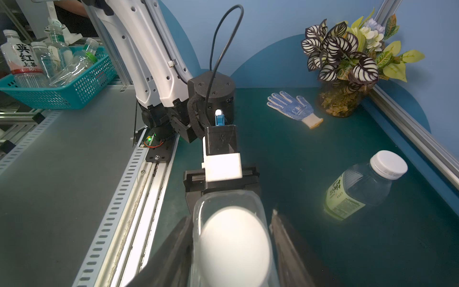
Measuring the gap starting at the slim bottle at (x=360, y=189) and ending at the gripper, which direction would the ruler point, from the camera's view, left or right? Answer in JSON. Answer: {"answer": "left"}
Want the white cap at (x=389, y=164) farther from the image centre? Push it from which side, left or right? Answer in JSON. Answer: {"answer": "left"}
In an upside-down mirrored copy of this picture, flipped only top to bottom, which half holds the slim bottle at (x=360, y=189): left or right? Answer in JSON. Answer: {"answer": "right"}
